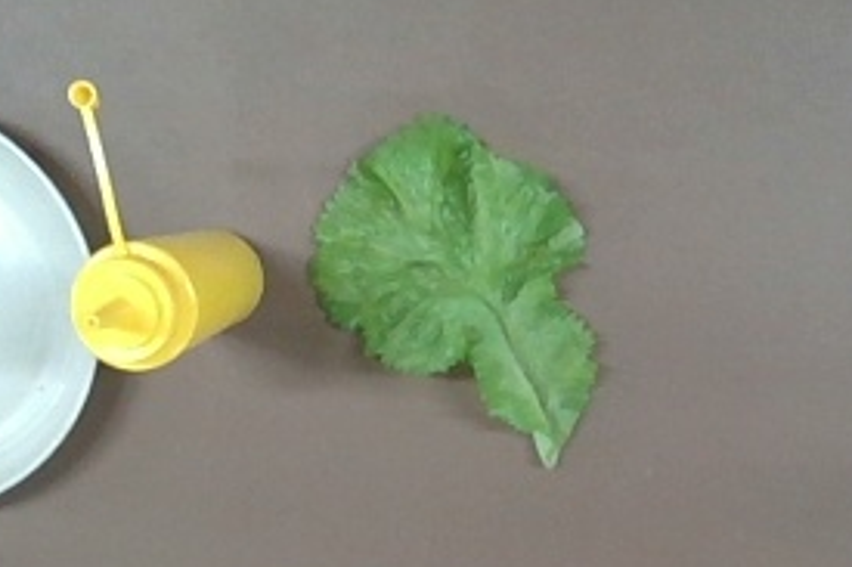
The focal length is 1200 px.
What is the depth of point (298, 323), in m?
0.582
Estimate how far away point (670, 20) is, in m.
0.551
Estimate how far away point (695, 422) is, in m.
0.584
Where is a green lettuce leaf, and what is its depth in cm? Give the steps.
Location: (444, 240)
Opposite edges: (338, 191), (593, 349)
Size in the image = √((593 − 338)² + (349 − 191)²) = 300 px
True size ≈ 14.2 cm
Depth = focal length × true size ÷ size in the image = 1200 × 14.2 ÷ 300 = 56.8 cm
